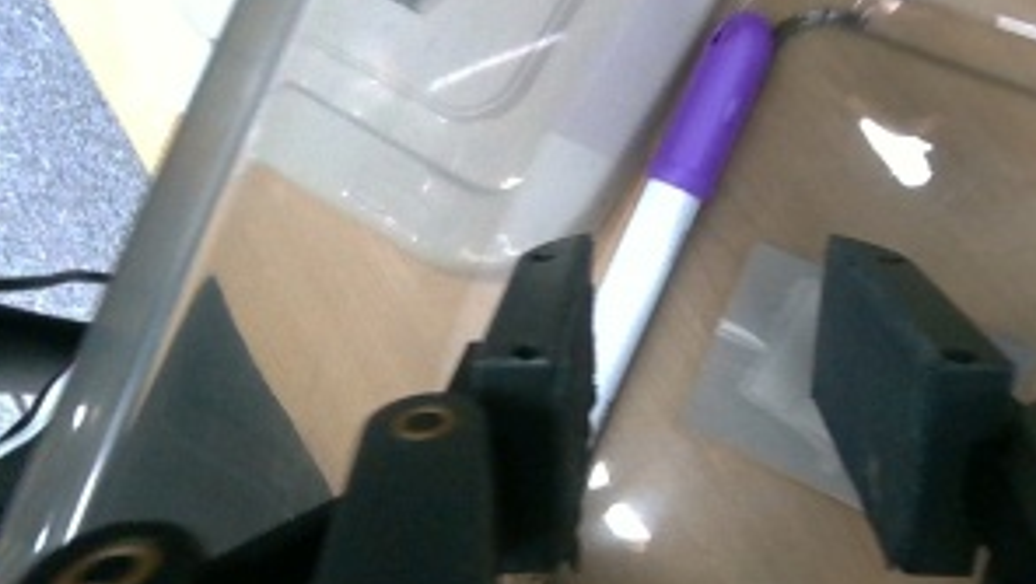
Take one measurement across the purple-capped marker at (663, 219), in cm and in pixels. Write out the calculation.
Physical size ≈ 1.5 cm
Opposite edges: (634, 206), (688, 231)
Size in the image = √((688 - 634)² + (231 - 206)²) = 60 px
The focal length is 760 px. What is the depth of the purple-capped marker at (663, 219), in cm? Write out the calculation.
Distance = focal length · physical size / size in the image = 760 · 1.5 / 60 = 19.0 cm
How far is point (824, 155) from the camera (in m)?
0.194
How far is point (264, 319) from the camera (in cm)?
22.3
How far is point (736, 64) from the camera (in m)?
0.186
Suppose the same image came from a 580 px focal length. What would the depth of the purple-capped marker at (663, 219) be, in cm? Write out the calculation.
Distance = focal length · physical size / size in the image = 580 · 1.5 / 60 = 14.5 cm
